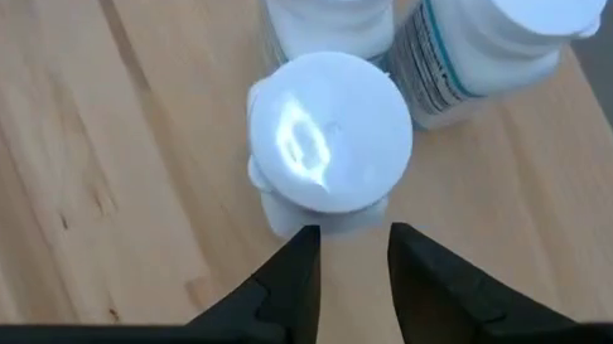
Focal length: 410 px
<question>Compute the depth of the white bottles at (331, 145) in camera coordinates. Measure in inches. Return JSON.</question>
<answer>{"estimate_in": 3.7}</answer>
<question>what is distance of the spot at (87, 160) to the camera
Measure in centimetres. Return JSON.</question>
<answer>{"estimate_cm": 30.9}</answer>
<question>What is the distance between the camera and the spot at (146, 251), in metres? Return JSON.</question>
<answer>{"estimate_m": 0.304}</answer>
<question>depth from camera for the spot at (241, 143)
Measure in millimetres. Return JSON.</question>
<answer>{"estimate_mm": 323}</answer>
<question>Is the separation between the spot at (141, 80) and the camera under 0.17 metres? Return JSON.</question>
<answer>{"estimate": false}</answer>
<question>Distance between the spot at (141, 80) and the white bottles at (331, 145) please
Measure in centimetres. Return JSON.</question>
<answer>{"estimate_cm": 27.2}</answer>
